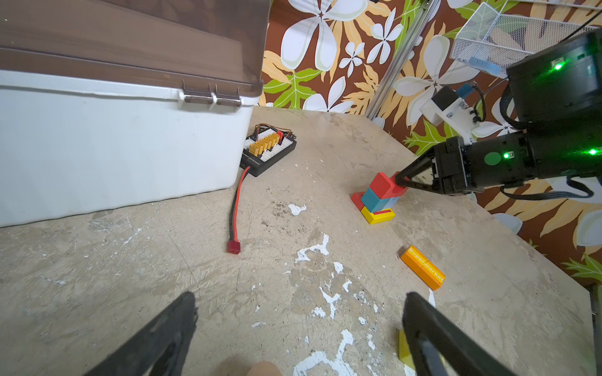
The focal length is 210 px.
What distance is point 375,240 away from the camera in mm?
332

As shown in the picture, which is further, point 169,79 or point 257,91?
point 257,91

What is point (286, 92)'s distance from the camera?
0.611 metres

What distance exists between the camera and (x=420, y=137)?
2.444 feet

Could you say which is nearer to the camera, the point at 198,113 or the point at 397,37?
the point at 198,113

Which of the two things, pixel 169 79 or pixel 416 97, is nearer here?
pixel 169 79

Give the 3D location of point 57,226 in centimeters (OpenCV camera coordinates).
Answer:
(-22.7, 3.6, 19.7)

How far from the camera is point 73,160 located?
169mm

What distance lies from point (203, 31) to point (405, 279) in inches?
13.84

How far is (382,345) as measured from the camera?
22.1cm

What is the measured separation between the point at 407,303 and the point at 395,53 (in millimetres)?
865

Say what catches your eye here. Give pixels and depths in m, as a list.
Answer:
- tower (379, 198): 0.337 m
- orange bar (422, 267): 0.303 m

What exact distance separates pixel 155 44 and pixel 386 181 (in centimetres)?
30.9

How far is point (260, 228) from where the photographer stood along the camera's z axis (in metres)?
0.274

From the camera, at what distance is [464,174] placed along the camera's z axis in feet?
0.846

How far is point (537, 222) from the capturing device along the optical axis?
543 millimetres

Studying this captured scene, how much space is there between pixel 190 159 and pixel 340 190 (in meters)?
0.262

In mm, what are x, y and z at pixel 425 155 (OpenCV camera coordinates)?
(184, -42, 307)
